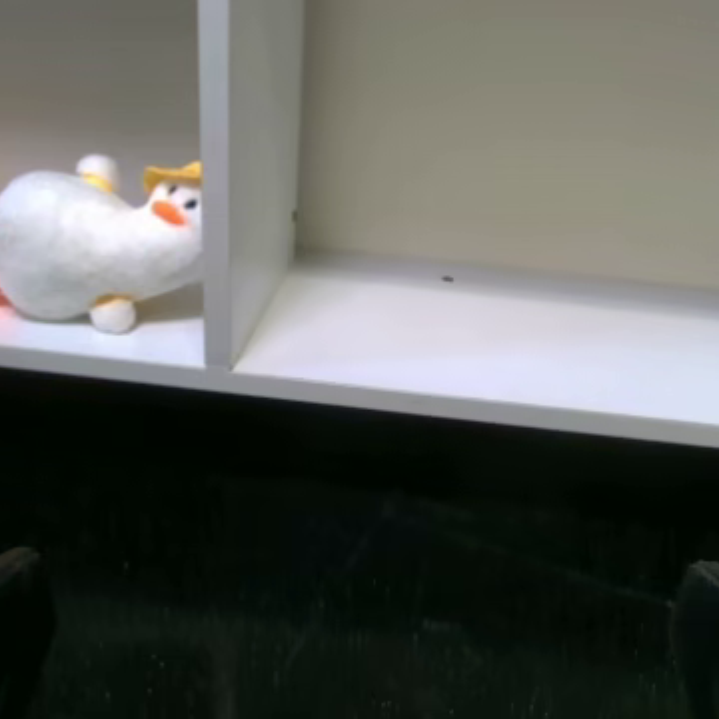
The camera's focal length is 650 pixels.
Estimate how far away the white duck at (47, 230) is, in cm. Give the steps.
Real span ~ 7.3 cm
Opposite edges: (42, 318), (52, 172)
Span in pixels = sqrt((52 - 42)**2 + (318 - 172)**2) = 146 px
Depth = focal length * real span / span in pixels = 650 * 7.3 / 146 = 32.5 cm
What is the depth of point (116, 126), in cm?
44.3
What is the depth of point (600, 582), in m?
0.318
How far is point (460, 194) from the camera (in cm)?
46.6
